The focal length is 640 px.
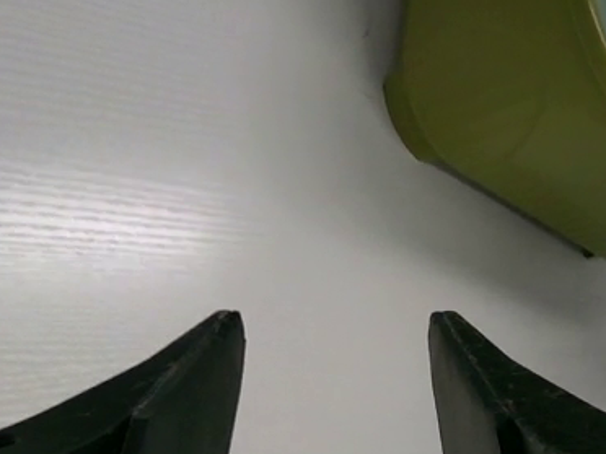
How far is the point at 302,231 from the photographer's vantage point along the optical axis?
0.382 meters

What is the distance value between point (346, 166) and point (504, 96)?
0.108m

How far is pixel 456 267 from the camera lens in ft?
1.532

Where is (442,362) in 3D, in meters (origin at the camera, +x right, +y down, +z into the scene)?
(0.028, 0.027, 0.124)

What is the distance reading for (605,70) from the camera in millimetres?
323

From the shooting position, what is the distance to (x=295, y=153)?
393 millimetres

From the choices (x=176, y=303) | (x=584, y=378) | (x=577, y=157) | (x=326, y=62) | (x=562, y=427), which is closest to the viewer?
(x=562, y=427)

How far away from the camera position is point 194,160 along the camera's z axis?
0.346 metres

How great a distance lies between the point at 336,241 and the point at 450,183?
0.134m

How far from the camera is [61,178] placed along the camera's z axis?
0.299m

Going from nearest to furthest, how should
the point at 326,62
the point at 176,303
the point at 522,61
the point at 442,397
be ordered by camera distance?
the point at 442,397
the point at 176,303
the point at 522,61
the point at 326,62

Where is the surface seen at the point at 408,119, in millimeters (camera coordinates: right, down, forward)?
(74, -75, 446)

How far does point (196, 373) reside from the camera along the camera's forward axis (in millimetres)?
108

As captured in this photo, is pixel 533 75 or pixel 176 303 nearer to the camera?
pixel 176 303

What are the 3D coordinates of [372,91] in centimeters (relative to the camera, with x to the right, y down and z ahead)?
(4.9, -9.5, 45.0)

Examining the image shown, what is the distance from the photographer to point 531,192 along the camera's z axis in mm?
467

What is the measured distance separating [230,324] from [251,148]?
24.4cm

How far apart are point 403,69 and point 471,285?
0.549ft

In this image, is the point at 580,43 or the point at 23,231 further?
the point at 580,43

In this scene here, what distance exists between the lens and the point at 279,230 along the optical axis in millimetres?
371

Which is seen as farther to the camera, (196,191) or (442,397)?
(196,191)

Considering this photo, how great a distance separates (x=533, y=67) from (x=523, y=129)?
0.042 meters

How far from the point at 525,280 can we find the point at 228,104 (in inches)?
11.71
